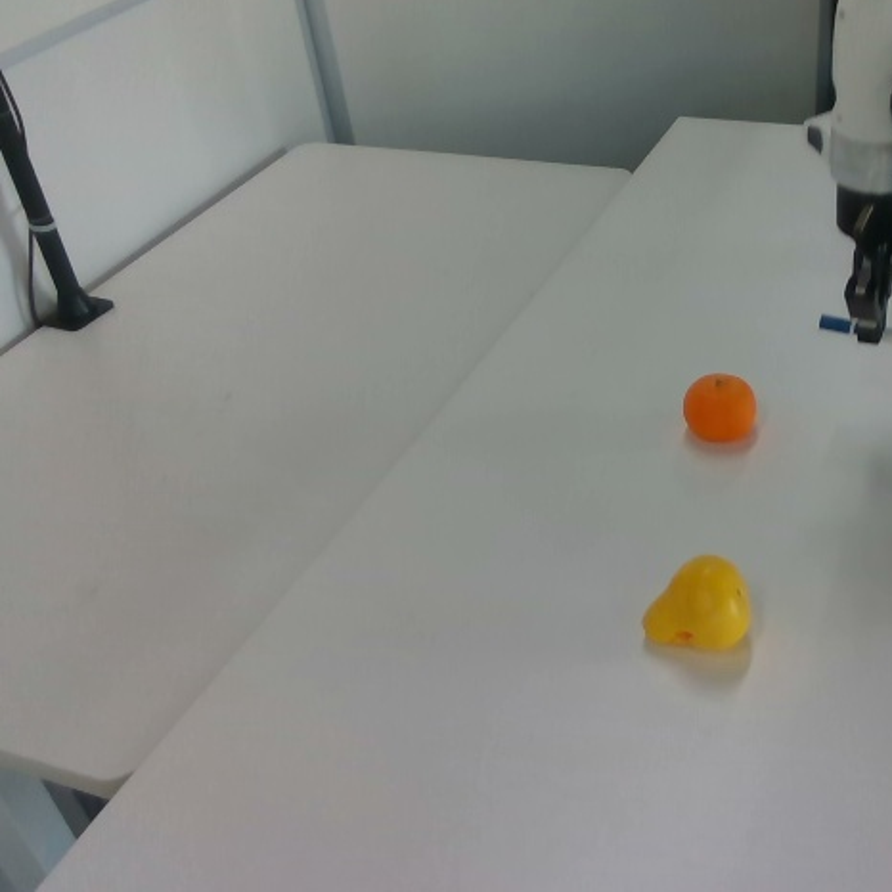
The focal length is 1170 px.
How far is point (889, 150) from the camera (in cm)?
96.6
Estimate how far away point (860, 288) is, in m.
1.04
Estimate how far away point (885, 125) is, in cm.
95.4
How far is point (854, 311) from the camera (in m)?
1.08
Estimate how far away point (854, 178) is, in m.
0.99
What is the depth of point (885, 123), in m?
0.95
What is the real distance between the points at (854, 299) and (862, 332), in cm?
7.6
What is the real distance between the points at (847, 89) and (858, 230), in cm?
13.2
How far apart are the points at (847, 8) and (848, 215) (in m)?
0.18
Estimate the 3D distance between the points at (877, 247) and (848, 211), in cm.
4.2
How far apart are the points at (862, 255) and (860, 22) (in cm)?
21.3
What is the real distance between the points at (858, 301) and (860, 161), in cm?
13.1
